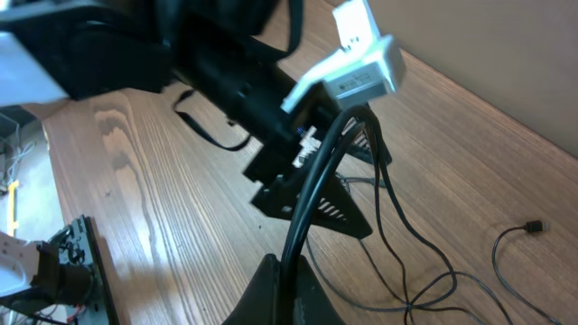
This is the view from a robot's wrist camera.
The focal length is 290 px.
> Is the spot at <438, 214> farther from the camera than the spot at <475, 304>, or is it the other way around?
The spot at <438, 214>.
> Can you tell how much farther the camera is from the spot at <41, 218> than from the spot at <186, 137>?
~1.041m.
> Find the distance between the spot at <399, 143> and the camera.
~0.514m.
> Find the depth of the spot at <457, 263>.
~0.411m.
